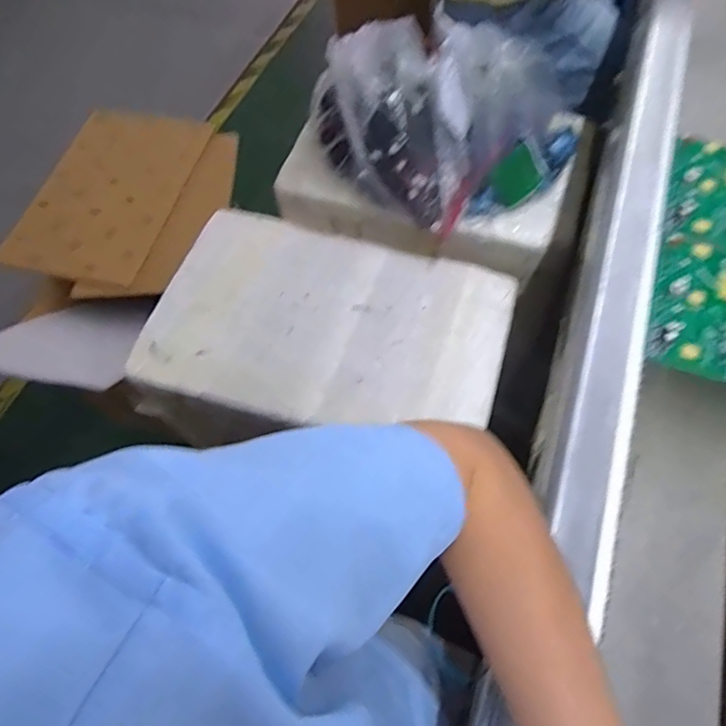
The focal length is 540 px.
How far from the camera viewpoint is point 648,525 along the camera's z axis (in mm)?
453

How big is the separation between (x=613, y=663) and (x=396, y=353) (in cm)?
39.5

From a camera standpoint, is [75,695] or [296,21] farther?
[296,21]

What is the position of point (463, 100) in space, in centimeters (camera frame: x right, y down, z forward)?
(13.7, -35.9, 71.4)

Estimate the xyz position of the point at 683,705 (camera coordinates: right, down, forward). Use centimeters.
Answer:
(24.0, 25.5, 39.9)

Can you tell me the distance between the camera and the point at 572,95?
0.920 meters

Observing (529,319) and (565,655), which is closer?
(565,655)

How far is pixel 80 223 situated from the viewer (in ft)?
3.250

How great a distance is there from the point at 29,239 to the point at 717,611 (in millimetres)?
1115

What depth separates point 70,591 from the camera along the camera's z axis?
14.3cm

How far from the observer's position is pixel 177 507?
0.157 m

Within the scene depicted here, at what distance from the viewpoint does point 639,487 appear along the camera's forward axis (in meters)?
0.471

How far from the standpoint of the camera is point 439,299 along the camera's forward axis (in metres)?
0.720

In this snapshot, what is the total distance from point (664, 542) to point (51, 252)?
100.3 cm

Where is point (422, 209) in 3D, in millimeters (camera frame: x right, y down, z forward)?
(82, -212, 728)

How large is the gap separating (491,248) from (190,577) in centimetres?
70.1

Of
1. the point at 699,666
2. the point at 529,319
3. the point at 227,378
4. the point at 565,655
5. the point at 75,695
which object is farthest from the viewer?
the point at 529,319

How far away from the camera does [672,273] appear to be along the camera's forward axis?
44.4 centimetres

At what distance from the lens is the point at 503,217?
765 millimetres

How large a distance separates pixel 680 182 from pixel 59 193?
3.377ft

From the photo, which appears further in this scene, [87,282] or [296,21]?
[296,21]

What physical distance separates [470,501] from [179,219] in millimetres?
854

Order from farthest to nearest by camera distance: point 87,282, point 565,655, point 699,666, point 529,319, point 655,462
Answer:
point 87,282
point 529,319
point 655,462
point 699,666
point 565,655
